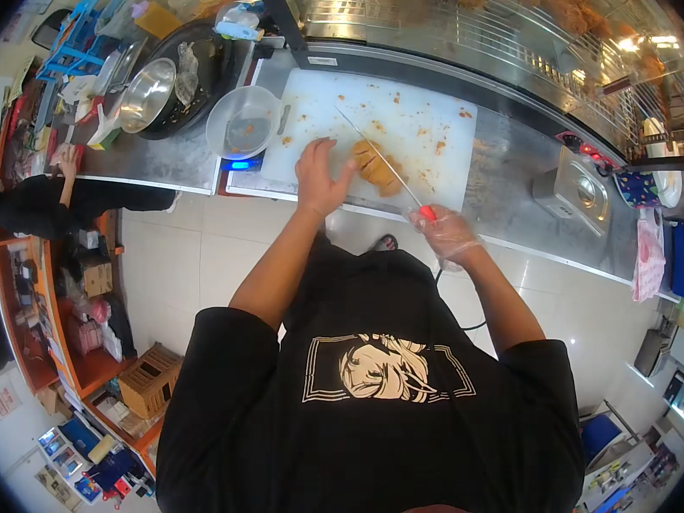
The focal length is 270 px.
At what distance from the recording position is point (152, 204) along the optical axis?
4.099 ft

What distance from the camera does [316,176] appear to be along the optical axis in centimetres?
44.4

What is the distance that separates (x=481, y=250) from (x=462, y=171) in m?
0.201

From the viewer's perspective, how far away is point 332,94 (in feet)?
1.649

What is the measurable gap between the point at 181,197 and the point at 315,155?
138.8 centimetres

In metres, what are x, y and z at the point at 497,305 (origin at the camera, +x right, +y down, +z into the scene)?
(0.250, 0.079, 0.367)

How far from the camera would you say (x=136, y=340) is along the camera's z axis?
5.574 feet

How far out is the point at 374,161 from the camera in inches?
19.79

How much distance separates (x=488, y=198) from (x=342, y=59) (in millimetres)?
446

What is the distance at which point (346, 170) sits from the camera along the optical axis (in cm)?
44.2

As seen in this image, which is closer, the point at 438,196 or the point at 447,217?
the point at 447,217

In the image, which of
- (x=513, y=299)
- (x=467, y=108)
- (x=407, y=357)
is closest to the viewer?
(x=407, y=357)

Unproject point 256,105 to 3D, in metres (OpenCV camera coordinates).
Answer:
(-0.196, -0.346, 0.511)

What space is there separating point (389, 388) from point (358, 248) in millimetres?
1215

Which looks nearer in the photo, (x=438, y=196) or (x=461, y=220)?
(x=461, y=220)

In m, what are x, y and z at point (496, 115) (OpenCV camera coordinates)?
(0.359, -0.325, 0.471)

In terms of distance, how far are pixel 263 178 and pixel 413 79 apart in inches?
16.15

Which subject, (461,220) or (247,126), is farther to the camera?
(247,126)

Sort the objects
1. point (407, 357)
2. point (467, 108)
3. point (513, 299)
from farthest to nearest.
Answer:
1. point (467, 108)
2. point (513, 299)
3. point (407, 357)

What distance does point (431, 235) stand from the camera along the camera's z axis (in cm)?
42.4

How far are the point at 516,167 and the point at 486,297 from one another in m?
0.331

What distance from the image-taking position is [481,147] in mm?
490

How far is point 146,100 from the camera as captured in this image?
48.0 centimetres
